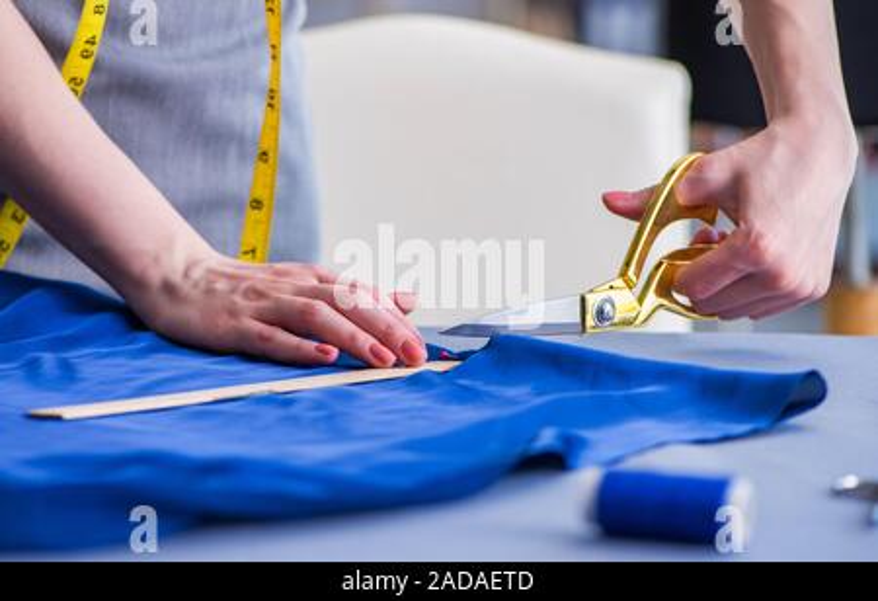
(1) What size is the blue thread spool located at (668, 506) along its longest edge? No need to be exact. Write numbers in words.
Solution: Seven centimetres.
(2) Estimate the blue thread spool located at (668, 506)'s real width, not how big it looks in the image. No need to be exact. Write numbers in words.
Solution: Three centimetres.
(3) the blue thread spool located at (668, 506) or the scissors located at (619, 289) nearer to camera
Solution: The blue thread spool.
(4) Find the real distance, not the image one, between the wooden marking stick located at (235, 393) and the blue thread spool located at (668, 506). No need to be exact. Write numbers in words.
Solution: Thirty-one centimetres.
